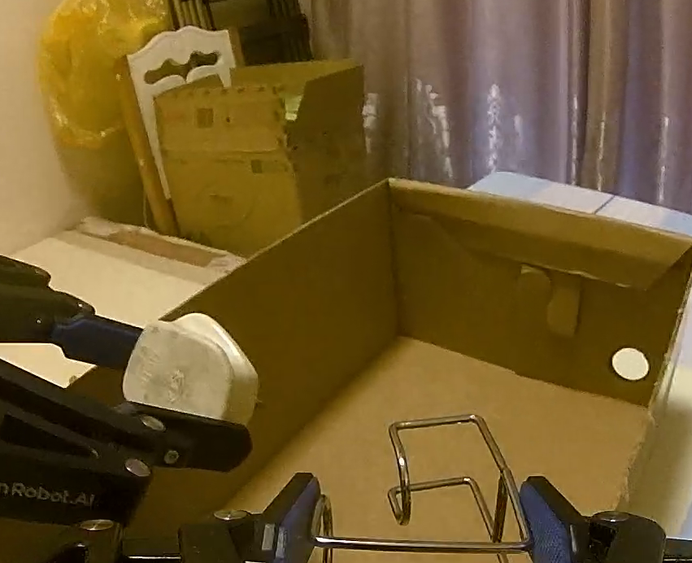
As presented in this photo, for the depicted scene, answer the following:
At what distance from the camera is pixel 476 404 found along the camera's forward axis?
1.289 feet

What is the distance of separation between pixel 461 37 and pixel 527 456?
57.48 inches

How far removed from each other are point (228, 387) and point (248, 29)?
177.6 centimetres

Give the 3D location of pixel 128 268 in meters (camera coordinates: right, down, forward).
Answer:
(-0.491, -0.037, 1.310)

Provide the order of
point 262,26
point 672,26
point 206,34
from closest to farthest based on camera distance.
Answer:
point 672,26, point 206,34, point 262,26

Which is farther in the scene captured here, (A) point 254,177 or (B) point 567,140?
(B) point 567,140

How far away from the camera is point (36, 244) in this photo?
1534mm

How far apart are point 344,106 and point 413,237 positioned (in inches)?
34.01

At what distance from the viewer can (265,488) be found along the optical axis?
352 mm

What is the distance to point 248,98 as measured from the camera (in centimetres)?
114.1

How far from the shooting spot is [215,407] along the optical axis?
0.676 feet

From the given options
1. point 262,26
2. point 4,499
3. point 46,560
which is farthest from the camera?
point 262,26

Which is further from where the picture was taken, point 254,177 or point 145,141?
point 145,141

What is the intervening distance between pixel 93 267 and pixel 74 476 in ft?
4.354

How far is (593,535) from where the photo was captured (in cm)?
8.9

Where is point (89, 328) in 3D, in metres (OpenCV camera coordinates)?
(-0.098, 0.016, 0.217)

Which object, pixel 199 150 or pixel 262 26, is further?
pixel 262 26

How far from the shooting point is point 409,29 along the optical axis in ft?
5.381

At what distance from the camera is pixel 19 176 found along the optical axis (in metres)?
1.442

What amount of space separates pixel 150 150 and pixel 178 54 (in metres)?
0.258

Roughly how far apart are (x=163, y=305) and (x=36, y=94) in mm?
769

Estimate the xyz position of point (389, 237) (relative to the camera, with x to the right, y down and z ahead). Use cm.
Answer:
(3.0, -3.1, 42.9)

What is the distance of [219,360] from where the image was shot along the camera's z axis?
0.683 ft
